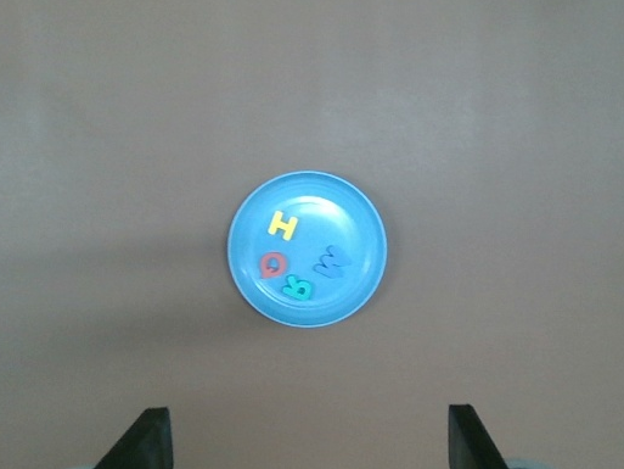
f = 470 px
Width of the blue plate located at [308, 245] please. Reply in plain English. I'd say 19.8 centimeters.
